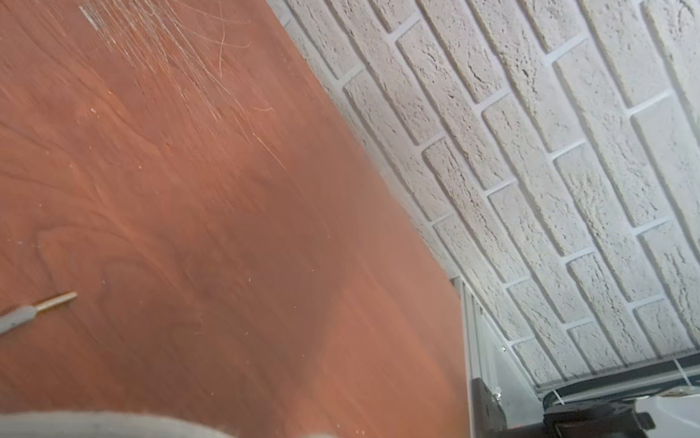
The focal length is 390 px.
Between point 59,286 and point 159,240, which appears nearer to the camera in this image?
point 59,286

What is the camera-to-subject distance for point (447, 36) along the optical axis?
0.557 m

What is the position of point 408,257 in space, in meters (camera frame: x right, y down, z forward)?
(0.070, 0.051, 0.527)

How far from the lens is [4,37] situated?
180 millimetres

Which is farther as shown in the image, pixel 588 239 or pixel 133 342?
pixel 588 239

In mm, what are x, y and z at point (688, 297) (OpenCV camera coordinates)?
(477, 112, 647)

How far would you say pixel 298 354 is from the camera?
254 millimetres

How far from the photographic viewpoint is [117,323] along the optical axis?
0.160m

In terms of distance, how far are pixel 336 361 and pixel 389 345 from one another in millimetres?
95

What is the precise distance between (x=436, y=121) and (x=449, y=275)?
0.245 metres

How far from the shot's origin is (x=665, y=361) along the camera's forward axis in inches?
27.09

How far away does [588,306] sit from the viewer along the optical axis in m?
0.676

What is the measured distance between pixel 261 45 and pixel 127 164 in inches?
11.33

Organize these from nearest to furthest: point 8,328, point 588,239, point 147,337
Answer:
point 8,328 → point 147,337 → point 588,239

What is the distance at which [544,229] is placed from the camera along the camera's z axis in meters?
0.639

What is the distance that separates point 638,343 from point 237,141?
27.78 inches

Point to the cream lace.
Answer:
(96,429)

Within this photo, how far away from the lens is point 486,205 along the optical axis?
25.05 inches
